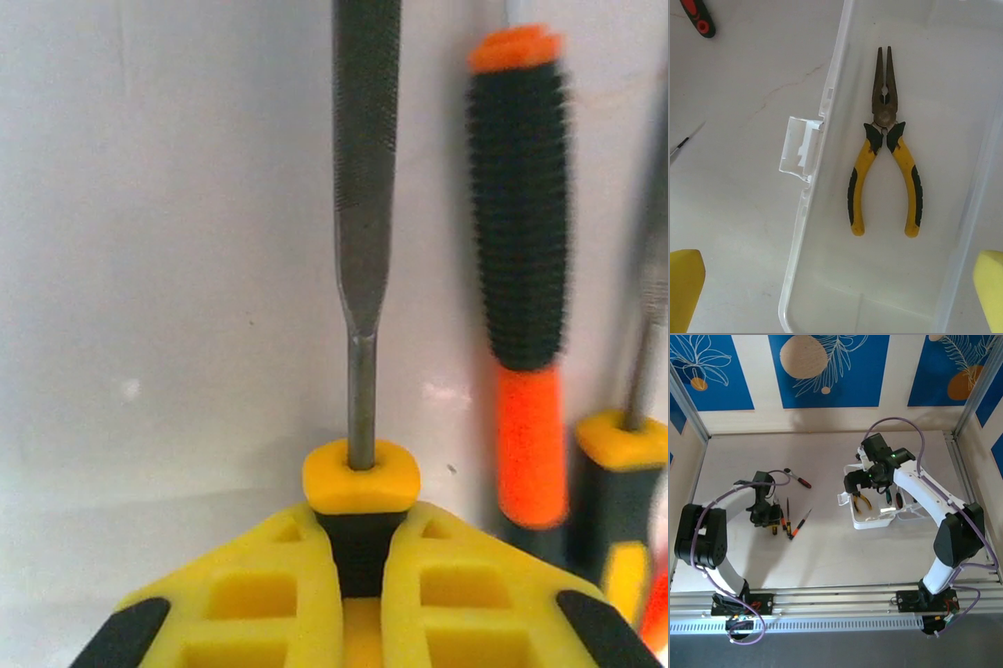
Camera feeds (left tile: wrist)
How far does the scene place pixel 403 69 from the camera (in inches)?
2.81

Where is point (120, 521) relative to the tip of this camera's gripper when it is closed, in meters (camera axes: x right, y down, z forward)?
(-0.044, -0.001, 0.007)

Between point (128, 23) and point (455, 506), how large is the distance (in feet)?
0.314

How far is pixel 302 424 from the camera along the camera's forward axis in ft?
0.311

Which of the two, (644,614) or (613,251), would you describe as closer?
(613,251)

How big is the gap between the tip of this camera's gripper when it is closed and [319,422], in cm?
2.1

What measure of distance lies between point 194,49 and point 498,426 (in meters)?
0.073

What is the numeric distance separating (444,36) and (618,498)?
0.082 m

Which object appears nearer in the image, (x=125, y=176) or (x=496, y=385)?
(x=125, y=176)

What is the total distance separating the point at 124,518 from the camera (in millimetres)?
100

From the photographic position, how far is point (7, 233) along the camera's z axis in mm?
76

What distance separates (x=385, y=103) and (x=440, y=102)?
0.011m

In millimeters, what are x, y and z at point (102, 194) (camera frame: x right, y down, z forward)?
(-31, -19, 75)

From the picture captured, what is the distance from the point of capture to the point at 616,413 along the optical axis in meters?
0.098

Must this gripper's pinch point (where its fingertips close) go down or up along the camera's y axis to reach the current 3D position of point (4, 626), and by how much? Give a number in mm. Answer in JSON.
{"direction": "down", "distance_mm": 23}

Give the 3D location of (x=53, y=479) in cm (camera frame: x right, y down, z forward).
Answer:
(-4.8, 2.5, 9.5)

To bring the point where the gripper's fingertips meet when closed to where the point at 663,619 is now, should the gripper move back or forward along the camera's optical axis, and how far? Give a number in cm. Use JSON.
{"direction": "forward", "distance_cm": 2.3}

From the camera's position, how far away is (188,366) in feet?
0.288

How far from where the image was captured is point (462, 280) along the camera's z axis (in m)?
0.085

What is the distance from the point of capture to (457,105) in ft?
0.242

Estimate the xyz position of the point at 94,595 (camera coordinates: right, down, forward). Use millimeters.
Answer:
(-47, 51, 108)

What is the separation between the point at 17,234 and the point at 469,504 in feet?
0.295

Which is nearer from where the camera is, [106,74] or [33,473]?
[106,74]

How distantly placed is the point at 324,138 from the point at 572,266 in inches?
1.74

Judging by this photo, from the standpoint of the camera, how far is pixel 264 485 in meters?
0.100
